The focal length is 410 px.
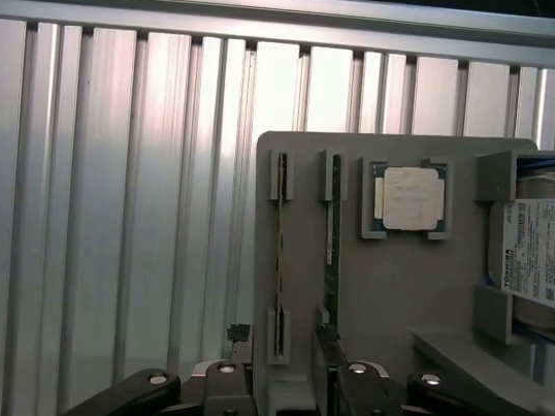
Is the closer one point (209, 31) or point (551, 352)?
point (209, 31)

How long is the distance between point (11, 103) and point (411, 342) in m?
0.335

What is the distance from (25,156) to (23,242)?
62 millimetres

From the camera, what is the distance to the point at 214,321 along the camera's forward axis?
0.957 feet

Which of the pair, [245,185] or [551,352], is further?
[551,352]

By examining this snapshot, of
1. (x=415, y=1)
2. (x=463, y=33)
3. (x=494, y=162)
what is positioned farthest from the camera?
(x=415, y=1)

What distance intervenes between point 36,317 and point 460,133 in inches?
13.31

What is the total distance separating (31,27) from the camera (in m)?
0.286

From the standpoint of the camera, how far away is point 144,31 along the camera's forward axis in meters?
0.291

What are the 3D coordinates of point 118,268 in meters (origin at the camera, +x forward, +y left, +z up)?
(0.287, 0.115, -0.044)

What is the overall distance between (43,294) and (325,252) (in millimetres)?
205

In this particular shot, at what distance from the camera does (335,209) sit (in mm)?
272

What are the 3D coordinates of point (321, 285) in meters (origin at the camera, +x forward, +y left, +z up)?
(0.289, -0.031, -0.055)

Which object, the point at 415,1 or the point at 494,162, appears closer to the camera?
the point at 494,162

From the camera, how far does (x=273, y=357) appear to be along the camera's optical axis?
0.270 m

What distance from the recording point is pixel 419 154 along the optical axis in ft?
0.972

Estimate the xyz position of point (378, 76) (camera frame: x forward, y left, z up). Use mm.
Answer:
(303, -74, 96)

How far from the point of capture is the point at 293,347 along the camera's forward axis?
0.286m

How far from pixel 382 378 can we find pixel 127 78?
266mm

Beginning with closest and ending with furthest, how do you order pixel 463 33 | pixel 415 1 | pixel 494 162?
pixel 494 162, pixel 463 33, pixel 415 1

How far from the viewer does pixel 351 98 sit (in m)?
0.302

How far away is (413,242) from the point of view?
29.5cm

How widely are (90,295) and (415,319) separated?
235 millimetres
